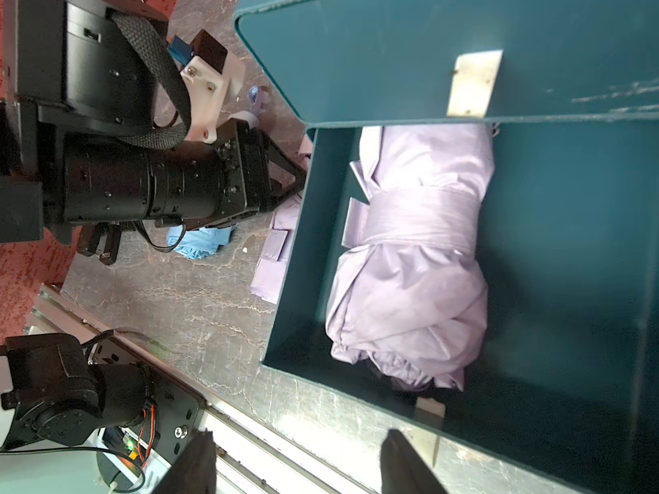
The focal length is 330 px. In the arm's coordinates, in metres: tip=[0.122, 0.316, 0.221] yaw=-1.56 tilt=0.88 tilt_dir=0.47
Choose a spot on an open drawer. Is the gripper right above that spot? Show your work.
Open drawer: at (567, 259)
Going straight down, the gripper lands at: (417, 402)
Gap right in the picture ≈ 0.099 m
Gap up in the picture ≈ 0.077 m
Picture right, in the arm's axes = (cos(yaw), sin(yaw)) = (cos(-1.56), sin(-1.56)) = (0.011, -1.000)
Picture up, in the arm's axes = (-sin(yaw), cos(yaw)) = (1.000, 0.011)
Move = gap right * picture right + gap up * picture up = 0.099 * (0.011, -1.000) + 0.077 * (1.000, 0.011) = (0.078, -0.098) m
New position = tip + move = (0.122, 0.316) + (0.078, -0.098) = (0.200, 0.218) m
Distance to move = sqrt(0.078^2 + (-0.098)^2) = 0.125 m
Lined up (within 0.02 m)? 0.125 >= 0.02, so no
